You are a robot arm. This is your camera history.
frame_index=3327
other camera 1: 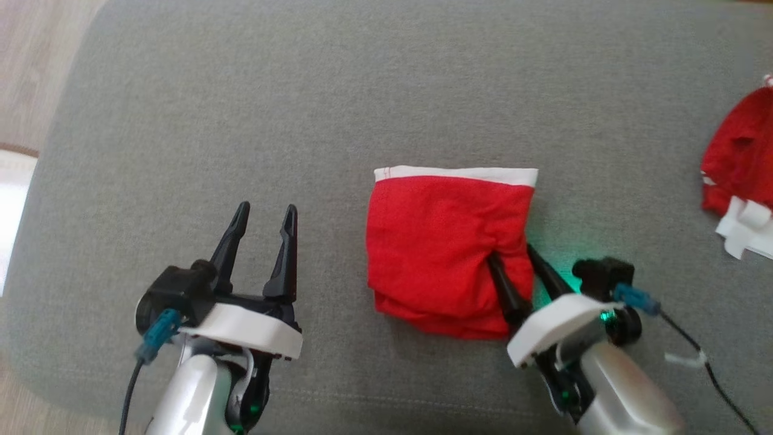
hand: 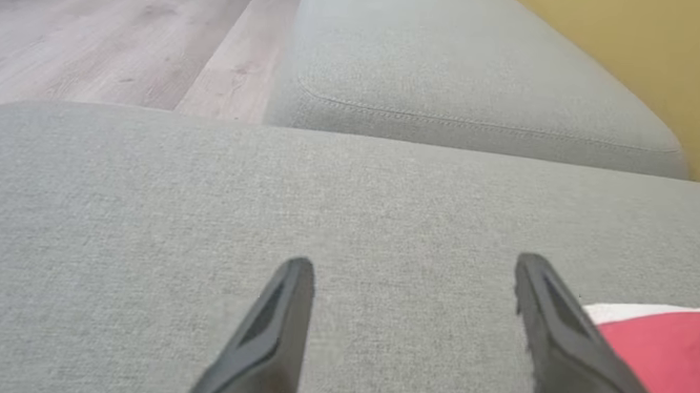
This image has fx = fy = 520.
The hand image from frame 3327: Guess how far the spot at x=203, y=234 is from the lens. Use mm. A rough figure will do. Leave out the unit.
283
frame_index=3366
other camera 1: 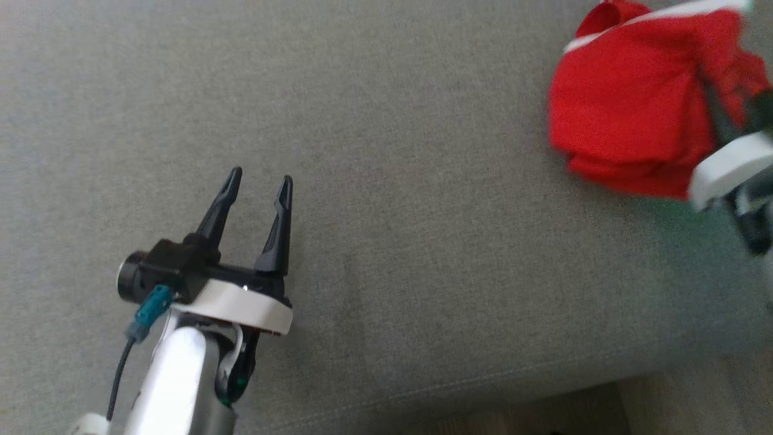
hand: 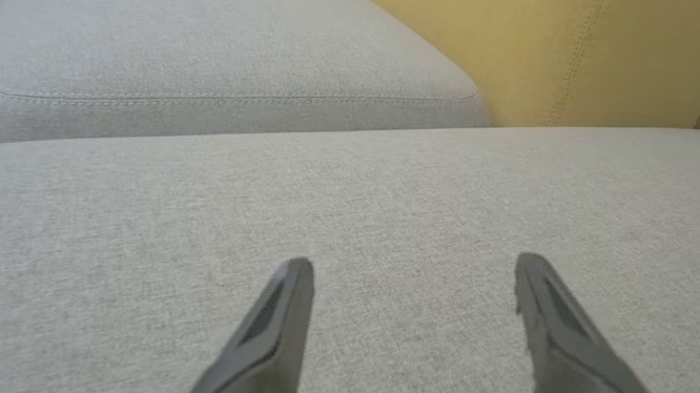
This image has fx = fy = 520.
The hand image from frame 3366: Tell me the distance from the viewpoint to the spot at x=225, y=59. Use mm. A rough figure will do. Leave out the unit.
541
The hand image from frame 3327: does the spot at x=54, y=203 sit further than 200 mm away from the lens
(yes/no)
yes
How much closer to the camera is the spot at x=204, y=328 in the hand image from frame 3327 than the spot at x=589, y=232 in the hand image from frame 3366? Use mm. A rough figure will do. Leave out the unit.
51
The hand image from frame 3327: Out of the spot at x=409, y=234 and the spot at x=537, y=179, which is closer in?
spot at x=409, y=234
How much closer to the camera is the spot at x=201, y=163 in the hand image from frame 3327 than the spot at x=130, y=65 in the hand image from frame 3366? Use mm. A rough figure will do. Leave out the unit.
152
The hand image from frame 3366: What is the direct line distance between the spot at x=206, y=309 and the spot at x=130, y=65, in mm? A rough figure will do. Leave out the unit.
373
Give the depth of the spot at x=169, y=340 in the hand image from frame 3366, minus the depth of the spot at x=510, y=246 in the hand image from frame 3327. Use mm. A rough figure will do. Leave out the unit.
-110
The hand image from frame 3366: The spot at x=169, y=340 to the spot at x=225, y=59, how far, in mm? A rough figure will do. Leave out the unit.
404
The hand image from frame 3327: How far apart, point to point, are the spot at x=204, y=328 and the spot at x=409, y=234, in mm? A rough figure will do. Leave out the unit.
127
